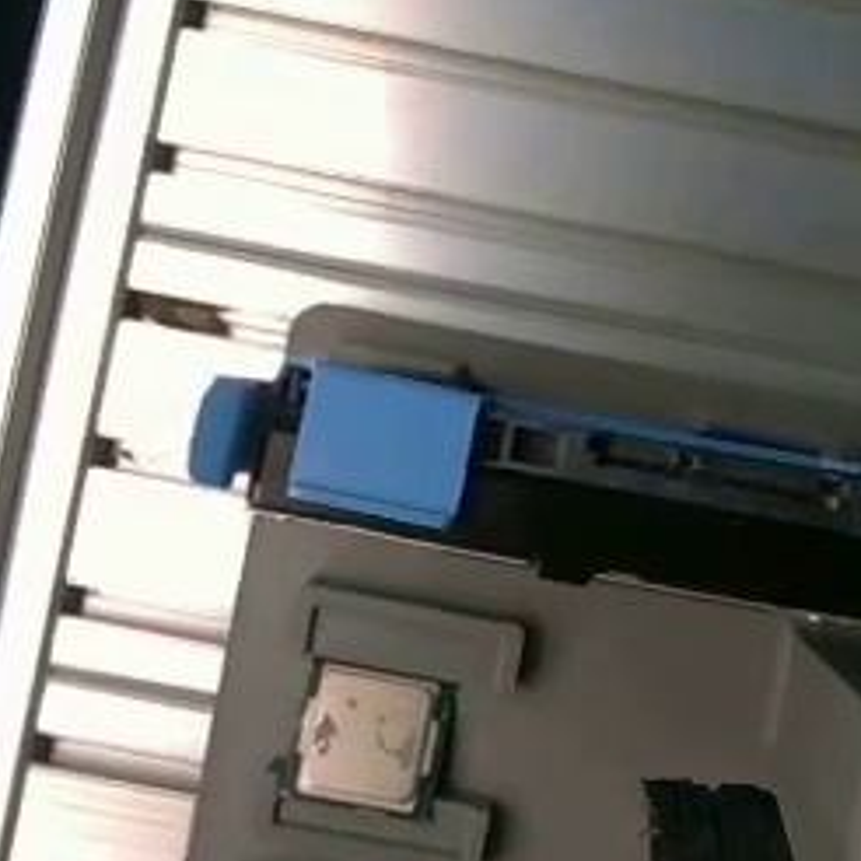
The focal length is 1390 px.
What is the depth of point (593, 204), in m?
0.372
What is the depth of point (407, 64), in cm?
37.3
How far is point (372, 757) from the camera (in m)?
0.347
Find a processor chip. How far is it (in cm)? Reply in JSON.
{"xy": [372, 736], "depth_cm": 34.8}
